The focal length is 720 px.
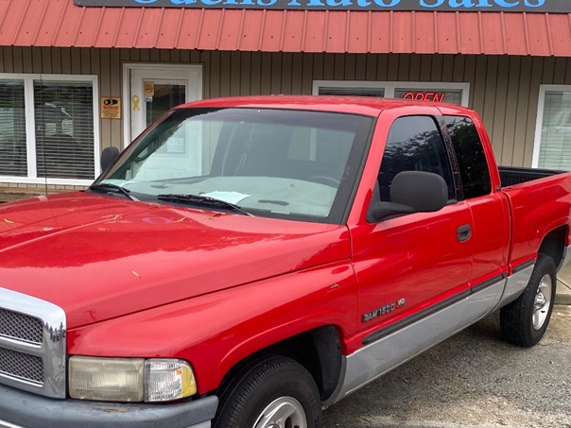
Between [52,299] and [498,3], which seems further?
[498,3]

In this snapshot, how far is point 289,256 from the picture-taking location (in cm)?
304

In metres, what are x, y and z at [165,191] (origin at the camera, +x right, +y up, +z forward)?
(-0.64, 0.12, 3.81)

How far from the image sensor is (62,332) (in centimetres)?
239

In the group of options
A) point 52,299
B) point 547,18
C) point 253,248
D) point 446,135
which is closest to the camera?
point 52,299

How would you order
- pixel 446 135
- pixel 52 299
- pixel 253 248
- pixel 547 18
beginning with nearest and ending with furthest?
1. pixel 52 299
2. pixel 253 248
3. pixel 446 135
4. pixel 547 18

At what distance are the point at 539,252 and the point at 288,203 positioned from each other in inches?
119

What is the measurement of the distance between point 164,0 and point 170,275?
22.7ft

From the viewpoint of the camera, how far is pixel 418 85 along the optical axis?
9.64 m

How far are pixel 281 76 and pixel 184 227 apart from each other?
6.79 meters

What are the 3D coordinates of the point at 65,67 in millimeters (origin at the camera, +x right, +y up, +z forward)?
(-3040, 2024, 9882)

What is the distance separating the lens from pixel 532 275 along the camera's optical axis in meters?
5.54

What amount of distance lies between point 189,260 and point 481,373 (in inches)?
127

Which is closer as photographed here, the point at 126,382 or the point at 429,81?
the point at 126,382

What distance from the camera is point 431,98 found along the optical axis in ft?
31.3

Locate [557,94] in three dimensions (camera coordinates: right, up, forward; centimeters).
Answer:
(344, 150, 957)

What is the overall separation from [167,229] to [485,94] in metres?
7.34

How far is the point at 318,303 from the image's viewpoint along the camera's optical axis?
122 inches

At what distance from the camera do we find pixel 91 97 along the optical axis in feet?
32.7

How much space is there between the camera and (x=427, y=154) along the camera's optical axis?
424 centimetres

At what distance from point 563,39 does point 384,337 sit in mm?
5963

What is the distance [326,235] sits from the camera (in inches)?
128

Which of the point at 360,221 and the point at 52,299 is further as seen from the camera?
the point at 360,221
